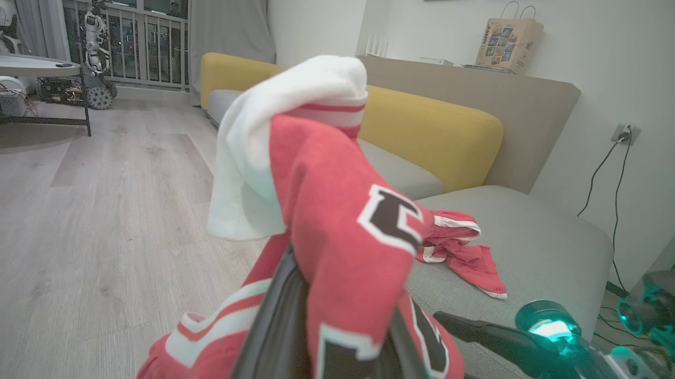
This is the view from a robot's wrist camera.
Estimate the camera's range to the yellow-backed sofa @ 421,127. 1.37 m
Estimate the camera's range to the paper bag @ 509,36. 1.40 m
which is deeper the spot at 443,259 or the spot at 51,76 the spot at 51,76
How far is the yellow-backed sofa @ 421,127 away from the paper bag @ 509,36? 0.74 m
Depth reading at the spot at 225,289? 0.81 m
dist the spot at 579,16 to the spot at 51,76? 2.77 m
